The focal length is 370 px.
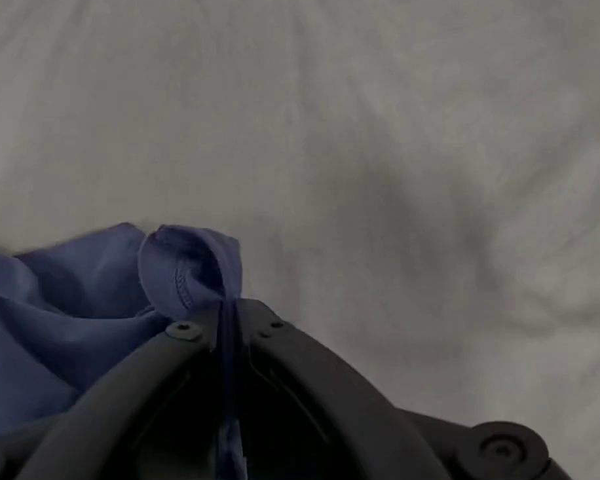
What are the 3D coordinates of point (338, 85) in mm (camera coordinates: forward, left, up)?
(243, -30, 105)

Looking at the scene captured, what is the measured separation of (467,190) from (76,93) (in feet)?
1.052

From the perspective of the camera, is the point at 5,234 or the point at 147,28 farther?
the point at 147,28

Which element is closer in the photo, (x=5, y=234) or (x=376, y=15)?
(x=5, y=234)

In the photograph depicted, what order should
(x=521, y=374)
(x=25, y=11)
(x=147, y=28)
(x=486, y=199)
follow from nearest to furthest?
1. (x=521, y=374)
2. (x=486, y=199)
3. (x=147, y=28)
4. (x=25, y=11)

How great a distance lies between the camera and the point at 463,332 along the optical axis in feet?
0.605

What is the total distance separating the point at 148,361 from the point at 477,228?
18.4 cm

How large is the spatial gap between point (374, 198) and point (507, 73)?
143mm

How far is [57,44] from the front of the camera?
0.306m

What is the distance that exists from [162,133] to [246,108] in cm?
6.4

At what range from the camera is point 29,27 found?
334 mm

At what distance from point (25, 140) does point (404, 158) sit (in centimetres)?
31.0

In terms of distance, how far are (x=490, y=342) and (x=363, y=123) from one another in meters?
0.151

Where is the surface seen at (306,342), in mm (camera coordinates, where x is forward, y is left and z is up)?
(90, -2, -25)

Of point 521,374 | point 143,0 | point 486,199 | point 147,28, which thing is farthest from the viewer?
point 143,0

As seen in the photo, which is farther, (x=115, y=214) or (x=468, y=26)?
(x=468, y=26)

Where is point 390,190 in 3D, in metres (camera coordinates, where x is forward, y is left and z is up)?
(0.214, -0.053, 0.027)

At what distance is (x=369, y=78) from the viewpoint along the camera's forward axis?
9.51 inches

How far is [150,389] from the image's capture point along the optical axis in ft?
0.228

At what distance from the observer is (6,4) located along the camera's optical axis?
0.389 m

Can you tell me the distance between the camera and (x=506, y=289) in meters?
0.188

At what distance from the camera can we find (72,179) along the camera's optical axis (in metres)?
0.239

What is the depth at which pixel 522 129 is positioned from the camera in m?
0.214
